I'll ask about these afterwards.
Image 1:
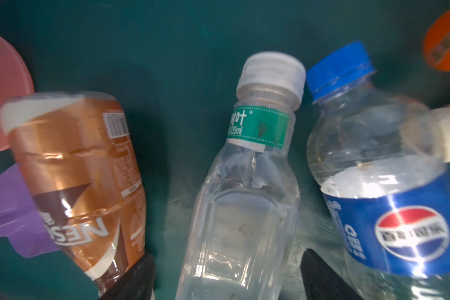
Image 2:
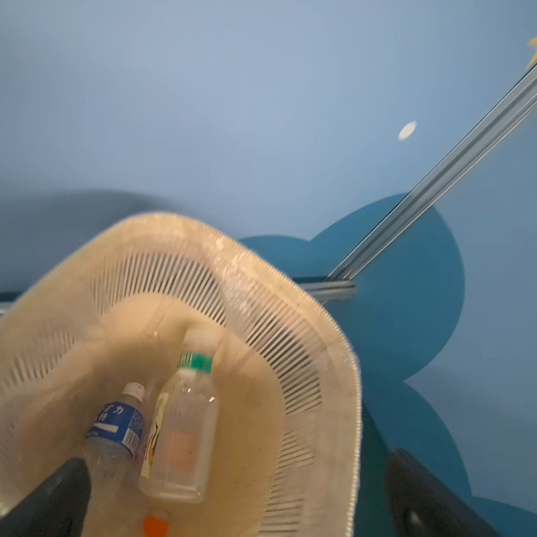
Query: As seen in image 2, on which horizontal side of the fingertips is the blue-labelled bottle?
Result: left
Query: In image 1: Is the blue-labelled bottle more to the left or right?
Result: right
